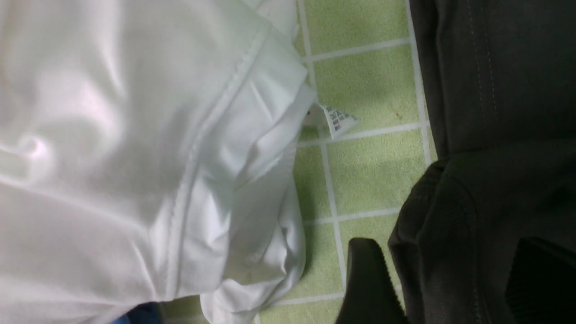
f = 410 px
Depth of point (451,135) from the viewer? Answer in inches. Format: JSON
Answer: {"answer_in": 7.3}
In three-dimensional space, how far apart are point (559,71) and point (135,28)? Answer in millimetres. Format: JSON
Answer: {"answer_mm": 173}
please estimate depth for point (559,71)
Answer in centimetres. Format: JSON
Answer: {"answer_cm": 17.8}
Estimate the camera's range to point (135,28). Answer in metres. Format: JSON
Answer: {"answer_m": 0.107}
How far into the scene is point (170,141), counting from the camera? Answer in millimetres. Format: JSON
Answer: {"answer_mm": 122}
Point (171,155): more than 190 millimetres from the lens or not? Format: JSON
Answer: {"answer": false}
